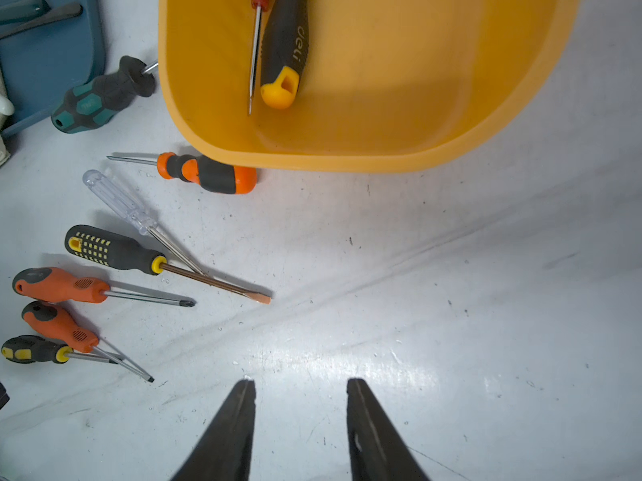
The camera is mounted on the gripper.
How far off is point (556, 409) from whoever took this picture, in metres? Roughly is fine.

0.15 metres

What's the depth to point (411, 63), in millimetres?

155 millimetres

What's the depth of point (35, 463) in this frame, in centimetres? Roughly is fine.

30 centimetres

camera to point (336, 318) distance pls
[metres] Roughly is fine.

0.18 metres

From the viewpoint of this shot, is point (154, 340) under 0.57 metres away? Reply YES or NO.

YES

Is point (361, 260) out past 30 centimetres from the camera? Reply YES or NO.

NO

